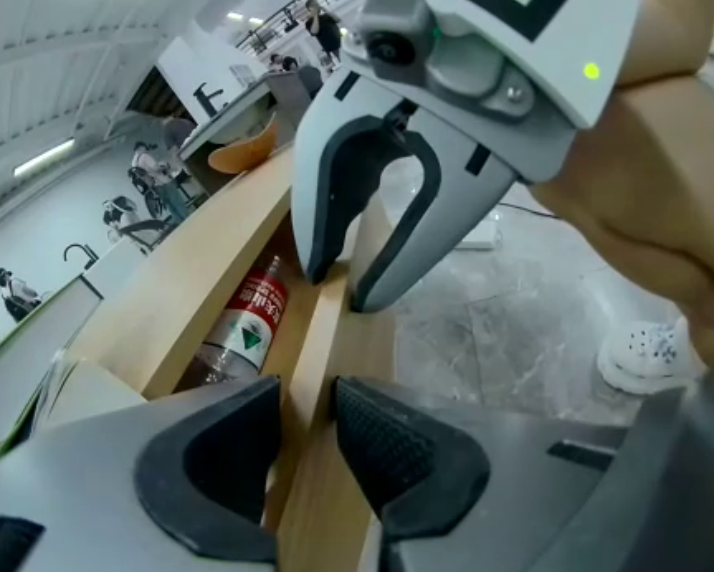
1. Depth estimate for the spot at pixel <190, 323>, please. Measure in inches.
4.9
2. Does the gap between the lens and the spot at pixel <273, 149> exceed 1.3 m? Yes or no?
No.
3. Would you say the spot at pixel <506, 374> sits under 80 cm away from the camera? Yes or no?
Yes.
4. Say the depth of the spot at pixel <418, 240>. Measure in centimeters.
11.0
